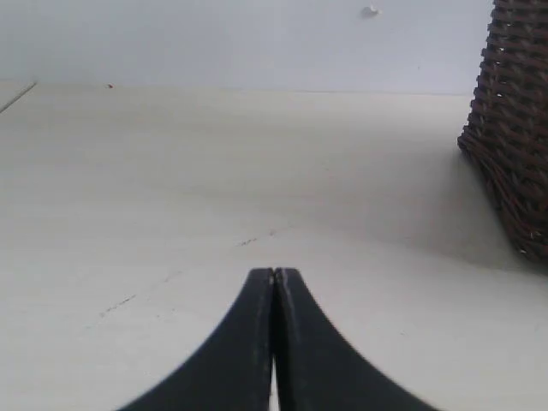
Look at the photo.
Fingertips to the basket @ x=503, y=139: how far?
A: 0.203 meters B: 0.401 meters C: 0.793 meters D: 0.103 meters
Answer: B
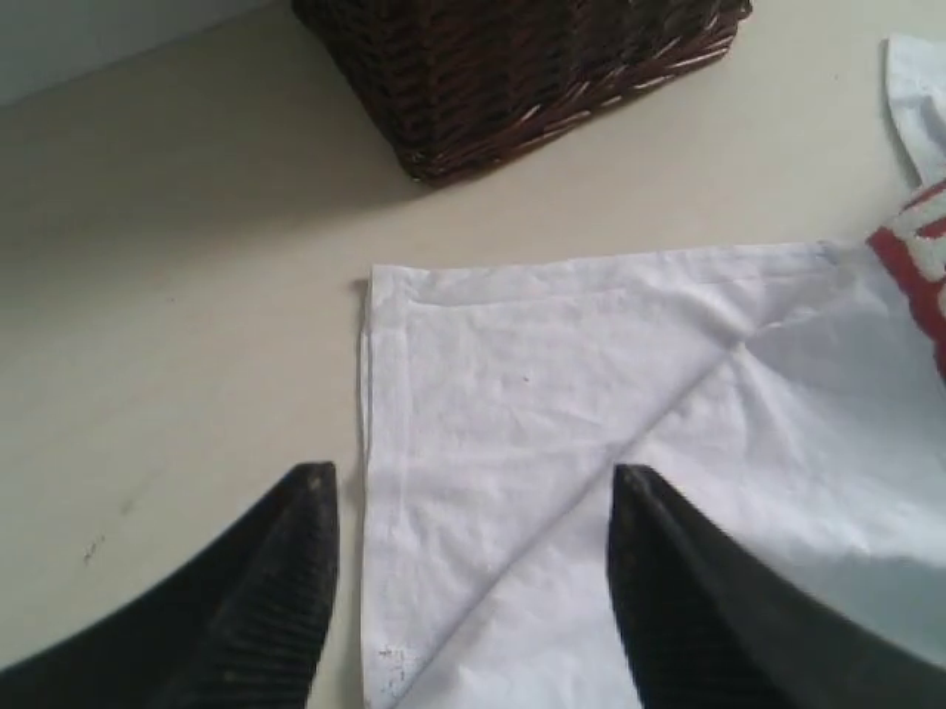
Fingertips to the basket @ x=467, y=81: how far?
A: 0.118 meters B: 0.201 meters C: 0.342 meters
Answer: C
